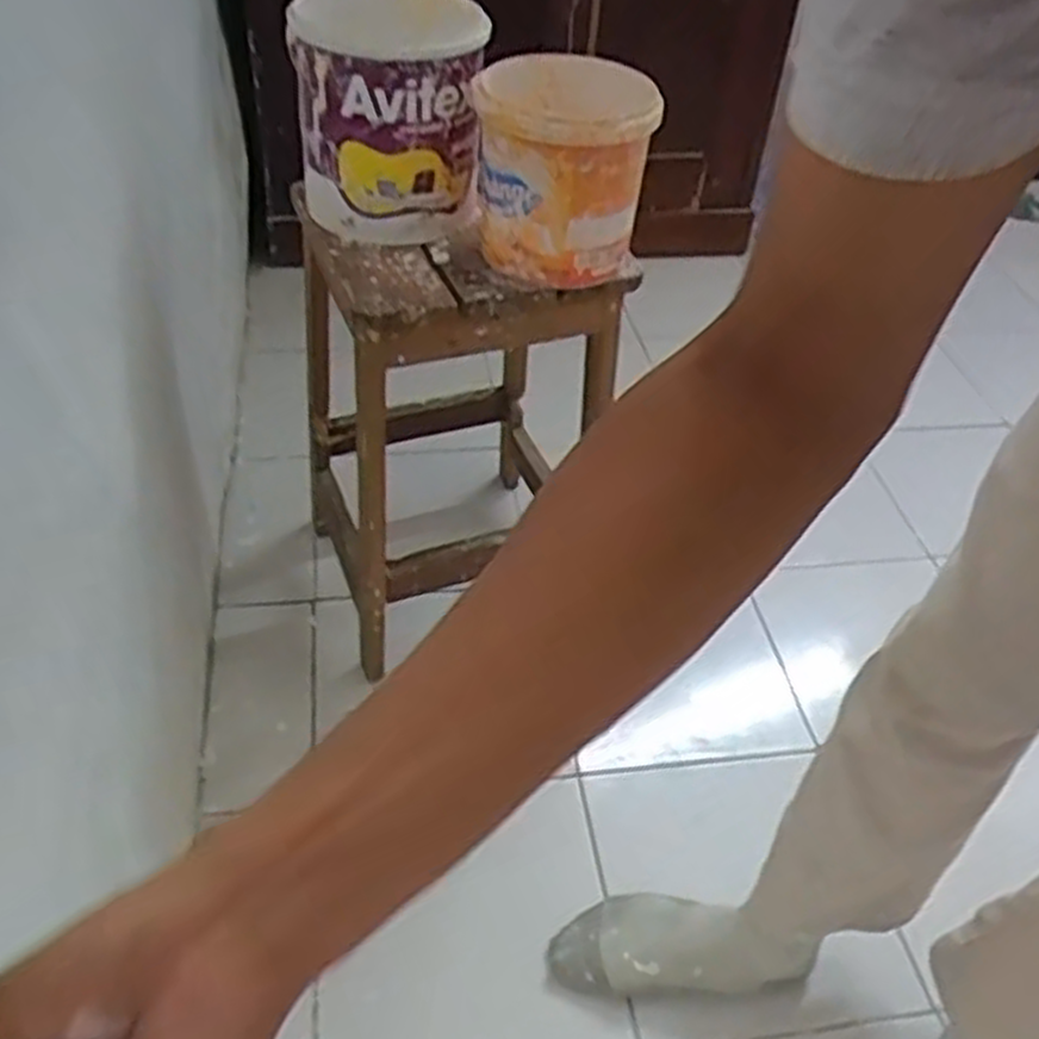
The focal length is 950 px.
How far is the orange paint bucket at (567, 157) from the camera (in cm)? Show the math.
Opposite edges: (567, 54), (567, 289)
Actual span ≈ 21.9 cm
Span in the image = 289 − 54 = 235 px
Distance = focal length × actual span / span in the image = 950 × 21.9 / 235 = 88.5 cm
